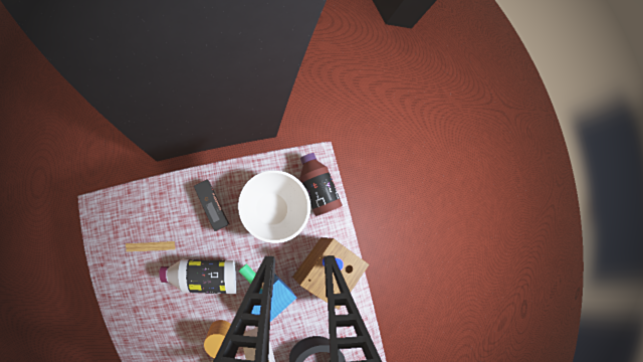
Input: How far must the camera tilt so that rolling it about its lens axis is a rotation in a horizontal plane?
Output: approximately 20°
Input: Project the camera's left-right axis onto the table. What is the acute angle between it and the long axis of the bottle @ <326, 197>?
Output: approximately 67°
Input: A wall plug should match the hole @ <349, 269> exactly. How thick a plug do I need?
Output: approximately 0.6 in
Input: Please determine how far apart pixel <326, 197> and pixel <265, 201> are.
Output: approximately 4.6 in
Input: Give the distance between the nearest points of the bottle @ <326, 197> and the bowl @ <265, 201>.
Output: approximately 0.7 in
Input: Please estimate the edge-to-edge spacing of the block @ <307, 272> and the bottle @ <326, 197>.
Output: approximately 1.7 in
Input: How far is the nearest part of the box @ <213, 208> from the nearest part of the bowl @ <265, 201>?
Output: approximately 1.3 in
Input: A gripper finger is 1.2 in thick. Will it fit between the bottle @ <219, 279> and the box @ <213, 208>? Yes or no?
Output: yes
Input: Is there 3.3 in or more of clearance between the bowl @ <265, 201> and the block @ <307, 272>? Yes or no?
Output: no
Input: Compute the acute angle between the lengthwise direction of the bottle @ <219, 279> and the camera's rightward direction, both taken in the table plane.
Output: approximately 2°
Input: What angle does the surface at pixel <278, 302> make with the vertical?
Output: approximately 90°
